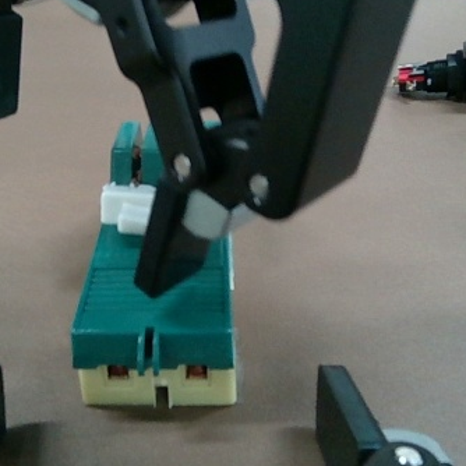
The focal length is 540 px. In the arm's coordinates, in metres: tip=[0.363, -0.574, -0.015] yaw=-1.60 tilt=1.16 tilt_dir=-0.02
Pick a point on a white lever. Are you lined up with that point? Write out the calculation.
White lever: at (130, 205)
Spot straight below the gripper: (160, 397)
Gap right in the image ~ -0.007 m
Gap up in the image ~ 0.027 m
Image right, in the arm's axes = (cos(yaw), sin(yaw)) = (cos(-1.60), sin(-1.60)) = (-0.029, -1.000)
Image up, in the arm's axes = (-sin(yaw), cos(yaw)) = (1.000, -0.029)
Move = gap right * image right + gap up * image up = -0.007 * (-0.029, -1.000) + 0.027 * (1.000, -0.029) = (0.027, 0.006) m
Target = tip + move = (0.363, -0.574) + (0.027, 0.006) = (0.390, -0.568) m
Length of the move = sqrt(0.027**2 + 0.006**2) = 0.028 m
Lined up (within 0.02 m)? 0.028 >= 0.02, so no
